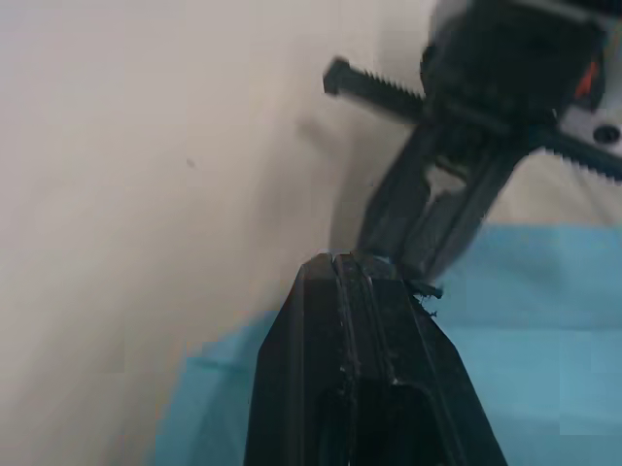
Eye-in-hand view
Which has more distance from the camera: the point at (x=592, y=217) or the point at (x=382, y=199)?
The point at (x=592, y=217)
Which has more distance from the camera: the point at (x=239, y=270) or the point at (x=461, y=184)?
The point at (x=239, y=270)
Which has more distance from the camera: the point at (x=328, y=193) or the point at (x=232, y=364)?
The point at (x=328, y=193)
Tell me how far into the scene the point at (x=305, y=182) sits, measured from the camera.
16.7 cm
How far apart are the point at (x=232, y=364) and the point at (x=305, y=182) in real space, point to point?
8.5 cm
